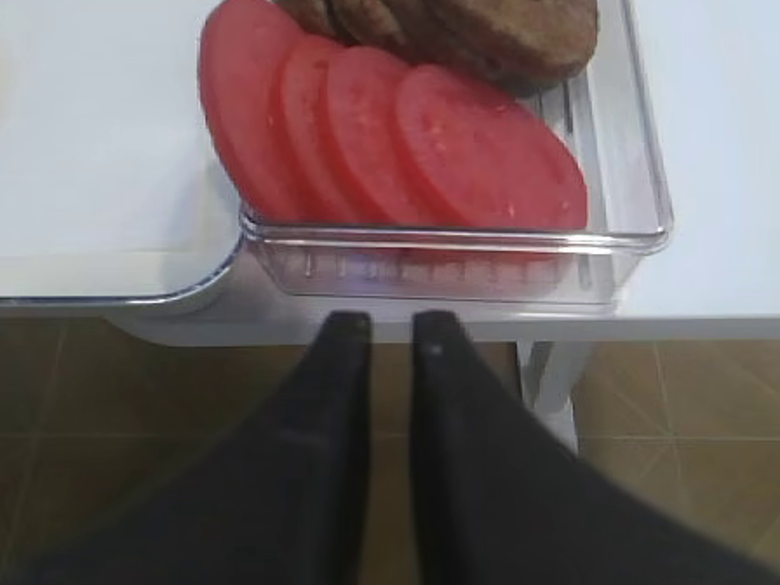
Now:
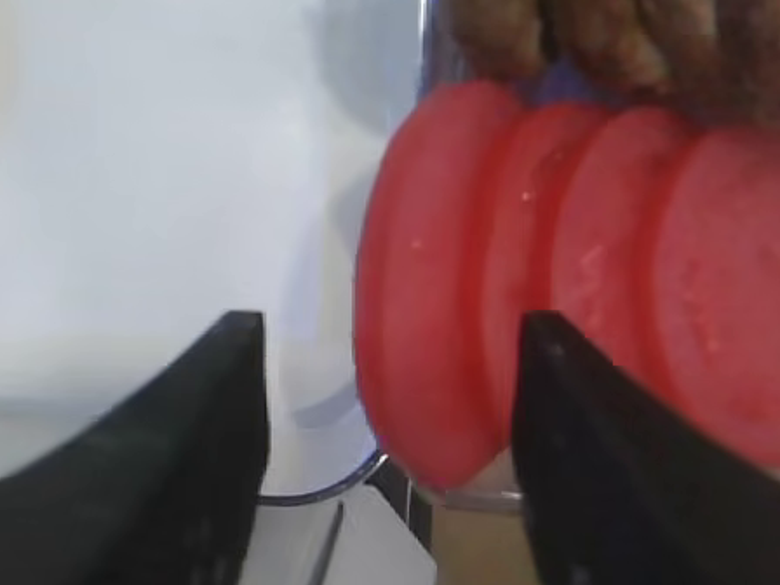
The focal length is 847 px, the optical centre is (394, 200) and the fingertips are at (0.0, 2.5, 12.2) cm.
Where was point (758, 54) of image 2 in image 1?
out of view
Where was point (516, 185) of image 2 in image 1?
[305, 63]
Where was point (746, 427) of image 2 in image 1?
[479, 210]
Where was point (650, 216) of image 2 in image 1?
[394, 84]
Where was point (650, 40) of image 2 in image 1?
[384, 3]
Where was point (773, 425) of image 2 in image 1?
[501, 216]
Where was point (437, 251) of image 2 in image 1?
[248, 78]
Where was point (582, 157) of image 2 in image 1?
[346, 56]
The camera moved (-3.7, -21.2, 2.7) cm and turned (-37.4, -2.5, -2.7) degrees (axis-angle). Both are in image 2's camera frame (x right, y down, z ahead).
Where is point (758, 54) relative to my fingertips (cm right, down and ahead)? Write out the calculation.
Match in image 1: out of view, so can't triangulate
Estimated depth ≈ 16.4 cm
Right of the camera = (x - centre x) · depth / focal length = (758 - 394) · 16.4 / 847 = 7.0 cm
Down from the camera = (y - centre y) · depth / focal length = (54 - 200) · 16.4 / 847 = -2.8 cm
Offset = (right, down, depth) - fingertips = (7.0, -2.8, 16.4) - (0.0, 2.5, 12.2) = (7.0, -5.3, 4.2) cm
Is that point where the fingertips would close? no
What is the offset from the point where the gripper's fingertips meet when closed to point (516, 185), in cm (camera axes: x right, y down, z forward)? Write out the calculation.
Match in image 1: (305, 63)
Lens distortion: small
Corrected for the turn = (305, 63) rotated by (37.4, 2.5, 2.7) degrees = (340, -698)
Disparity in y = -698 - 185 = -883 px
Pixels from centre = -698 - 200 = -898 px
Depth = (focal length · move down - pixels from centre · move ahead) / disparity = (847 · (-21.2) - (-898) · 2.7) / (-883) = (-17956.4 - (-2424.6)) / (-883) = -15531.8 / (-883) = 17.6 cm
Right of the camera = (x - centre x) · depth / focal length = (516 - 394) · 17.6 / 847 = 2.5 cm
Down from the camera = (y - centre y) · depth / focal length = (185 - 200) · 17.6 / 847 = -0.3 cm
Offset = (right, down, depth) - fingertips = (2.5, -0.3, 17.6) - (0.0, 2.5, 12.2) = (2.5, -2.8, 5.4) cm
Is that point where the fingertips would close? no
